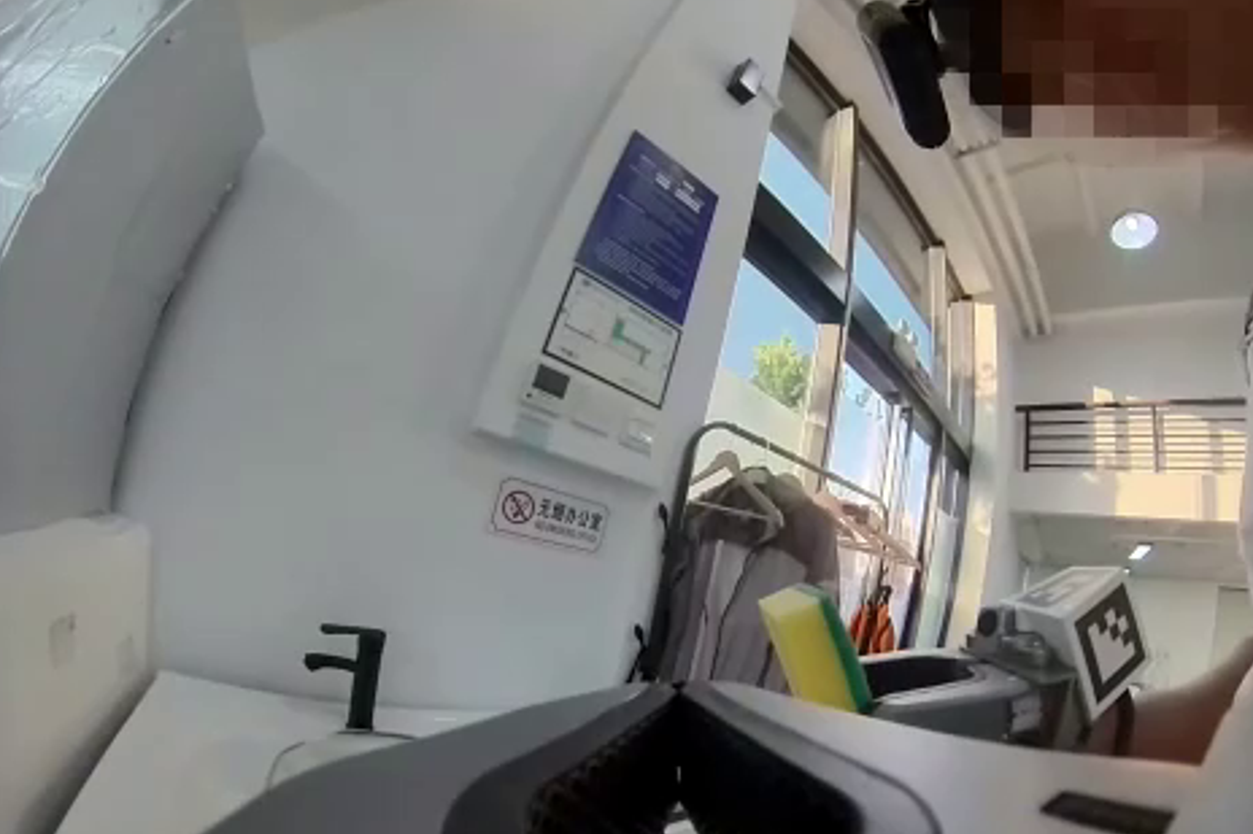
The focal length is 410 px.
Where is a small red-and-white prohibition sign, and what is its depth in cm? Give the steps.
Location: (546, 514)
Edges: (496, 503), (607, 528)
Size in the image = √((607 - 496)² + (528 - 503)²) = 114 px
Actual size ≈ 24.5 cm
Distance from the camera = focal length × actual size / size in the image = 410 × 24.5 / 114 = 88.1 cm
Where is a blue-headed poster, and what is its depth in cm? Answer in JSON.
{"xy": [646, 271], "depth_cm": 90.0}
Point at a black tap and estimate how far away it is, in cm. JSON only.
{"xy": [360, 665], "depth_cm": 52.3}
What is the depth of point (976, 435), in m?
3.46
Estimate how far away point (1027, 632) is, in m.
0.19
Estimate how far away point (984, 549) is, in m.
3.20
